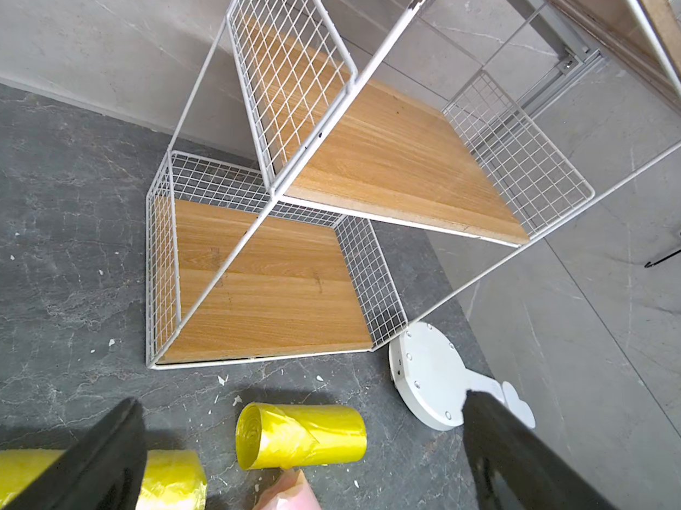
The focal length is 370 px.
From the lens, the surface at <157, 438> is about 12.5 inches away.
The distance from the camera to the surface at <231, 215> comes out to 19.1 inches.
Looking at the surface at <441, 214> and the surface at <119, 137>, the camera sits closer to the surface at <441, 214>.
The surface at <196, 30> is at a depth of 17.0 inches.
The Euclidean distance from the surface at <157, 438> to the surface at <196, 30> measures 17.1 inches.
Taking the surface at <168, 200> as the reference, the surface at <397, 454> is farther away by 3.5 inches.
